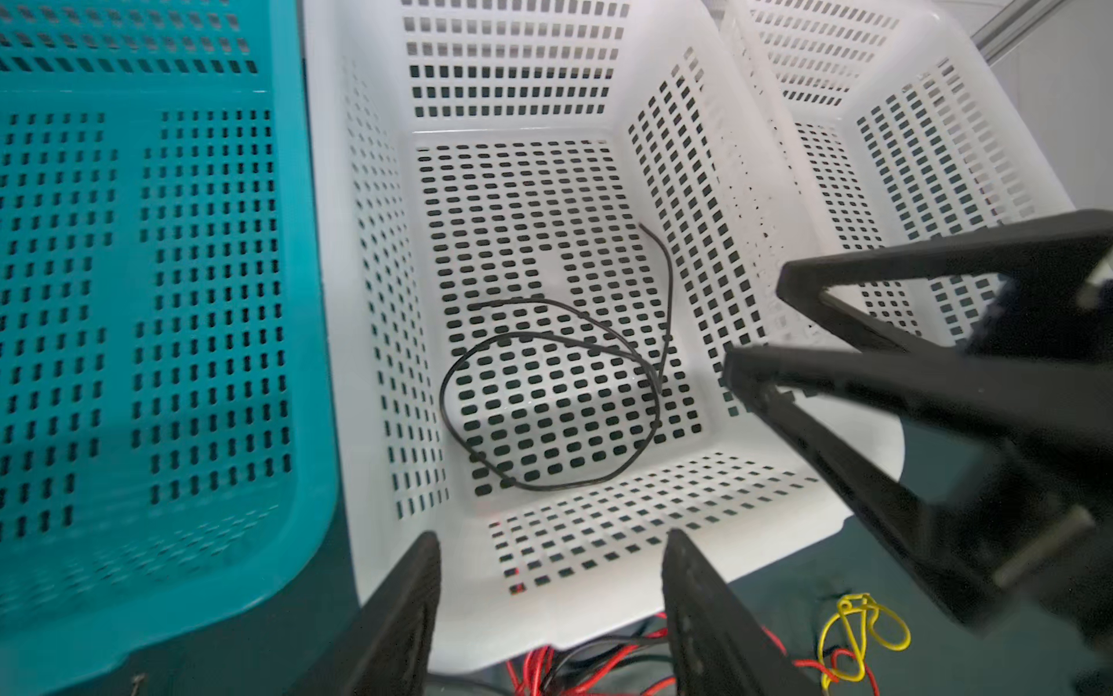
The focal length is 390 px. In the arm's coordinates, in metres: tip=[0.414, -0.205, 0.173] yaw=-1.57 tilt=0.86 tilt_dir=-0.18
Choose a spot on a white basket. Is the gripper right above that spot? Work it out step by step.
White basket: pixel (550, 561)
Where the gripper would land: (495, 528)
Error right in the picture ~ 0.020 m
Error up in the picture ~ -0.010 m
Picture right, in the arm's axes = (cos(yaw), sin(yaw)) = (cos(-1.57), sin(-1.57)) = (0.001, -1.000)
Picture up, in the arm's axes = (-sin(yaw), cos(yaw)) = (1.000, 0.001)
Move = error right * picture right + error up * picture up = 0.020 * (0.001, -1.000) + (-0.010) * (1.000, 0.001) = (-0.010, -0.020) m
Target = tip + move = (0.414, -0.205) + (-0.010, -0.020) = (0.404, -0.225) m
Distance to move = sqrt((-0.010)**2 + (-0.020)**2) = 0.022 m
Lined up (within 0.02 m)? 0.022 >= 0.02, so no
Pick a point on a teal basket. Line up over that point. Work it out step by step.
Teal basket: pixel (168, 445)
Where the gripper would land: (495, 528)
Error right in the picture ~ -0.181 m
Error up in the picture ~ 0.040 m
Picture right, in the arm's axes = (cos(yaw), sin(yaw)) = (cos(-1.57), sin(-1.57)) = (0.001, -1.000)
Picture up, in the arm's axes = (-sin(yaw), cos(yaw)) = (1.000, 0.001)
Move = error right * picture right + error up * picture up = -0.181 * (0.001, -1.000) + 0.040 * (1.000, 0.001) = (0.040, 0.181) m
Target = tip + move = (0.414, -0.205) + (0.040, 0.181) = (0.454, -0.024) m
Distance to move = sqrt(0.040**2 + 0.181**2) = 0.185 m
Lined up to begin with (within 0.02 m)? 0.185 >= 0.02, so no
